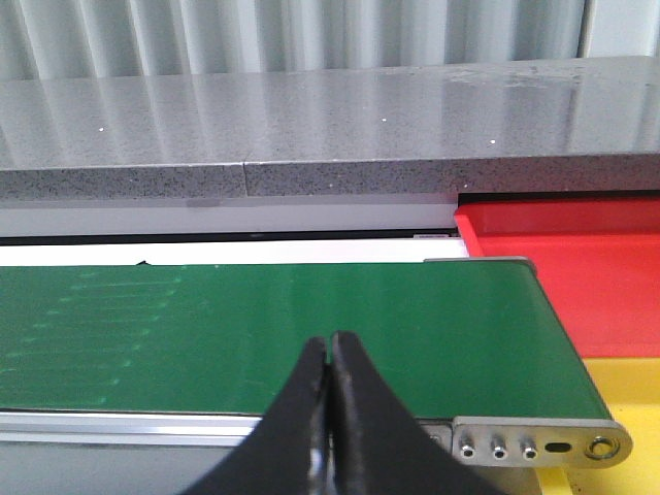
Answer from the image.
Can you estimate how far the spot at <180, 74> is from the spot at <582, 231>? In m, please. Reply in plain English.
The real-world distance between the spot at <582, 231> and the spot at <180, 74> is approximately 0.84 m.
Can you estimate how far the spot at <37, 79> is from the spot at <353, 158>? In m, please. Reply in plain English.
The real-world distance between the spot at <353, 158> and the spot at <37, 79> is approximately 0.87 m.
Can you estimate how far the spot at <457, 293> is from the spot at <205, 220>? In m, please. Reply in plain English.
The real-world distance between the spot at <205, 220> and the spot at <457, 293> is approximately 0.34 m.
